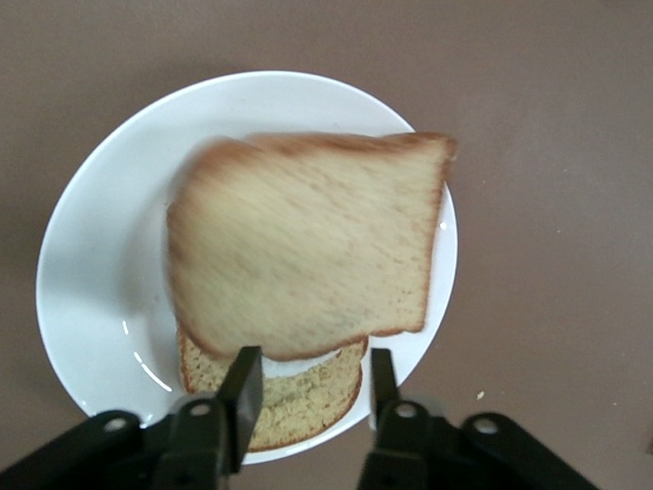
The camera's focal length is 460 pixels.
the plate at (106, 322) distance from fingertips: 0.126 metres
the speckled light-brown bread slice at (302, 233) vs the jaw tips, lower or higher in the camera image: higher
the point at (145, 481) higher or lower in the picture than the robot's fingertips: lower
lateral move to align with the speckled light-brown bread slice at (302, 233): 0.010 metres left
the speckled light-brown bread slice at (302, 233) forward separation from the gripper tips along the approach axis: 0.054 metres
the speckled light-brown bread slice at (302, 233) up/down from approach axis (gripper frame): 0.042 metres up
